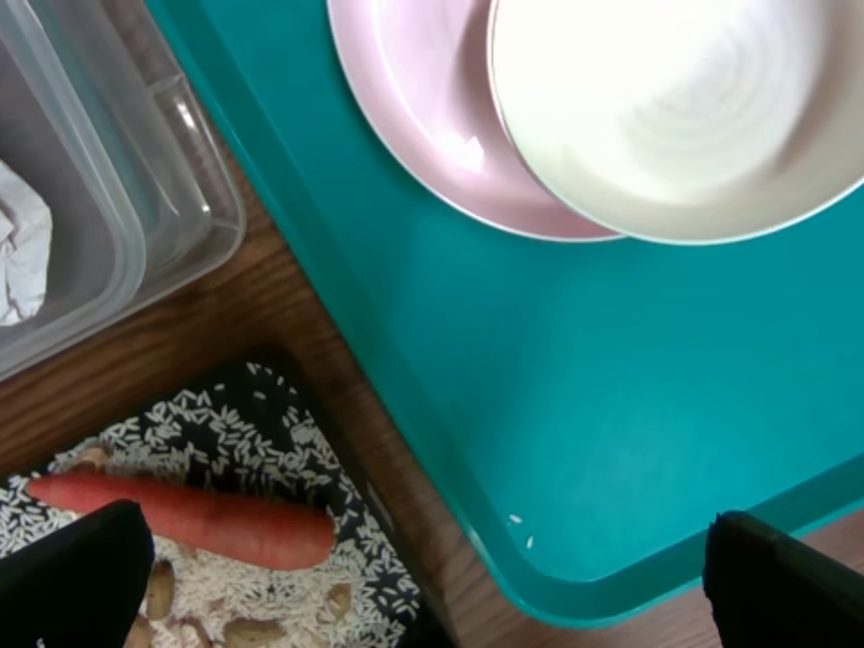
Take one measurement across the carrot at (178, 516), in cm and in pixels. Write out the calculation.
Real size ≈ 13.1 cm
Opposite edges: (27, 488), (331, 545)
Apparent size = √((331 - 27)² + (545 - 488)²) = 309 px
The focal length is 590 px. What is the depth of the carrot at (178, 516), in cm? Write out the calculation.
Depth = focal length × real size / apparent size = 590 × 13.1 / 309 = 25.0 cm
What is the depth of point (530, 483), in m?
0.27
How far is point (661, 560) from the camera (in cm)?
28.3
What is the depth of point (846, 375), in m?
0.27
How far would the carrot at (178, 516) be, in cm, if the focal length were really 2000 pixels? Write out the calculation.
Depth = focal length × real size / apparent size = 2000 × 13.1 / 309 = 84.8 cm
